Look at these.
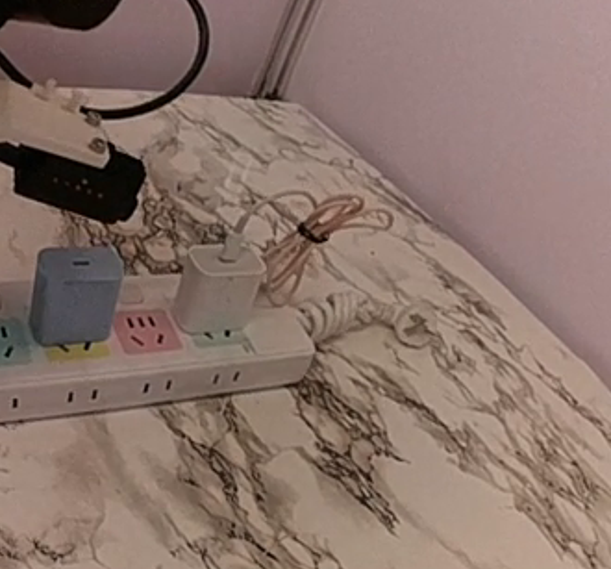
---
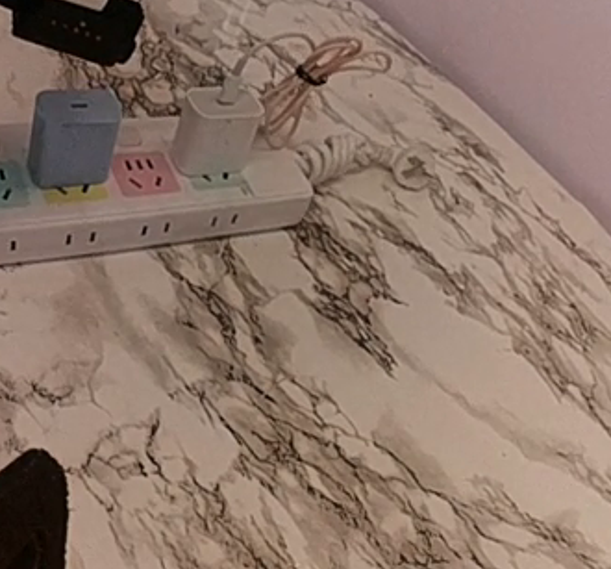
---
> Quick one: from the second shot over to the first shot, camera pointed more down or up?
up
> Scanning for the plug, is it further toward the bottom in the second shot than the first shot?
no
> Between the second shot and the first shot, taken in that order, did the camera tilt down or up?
up
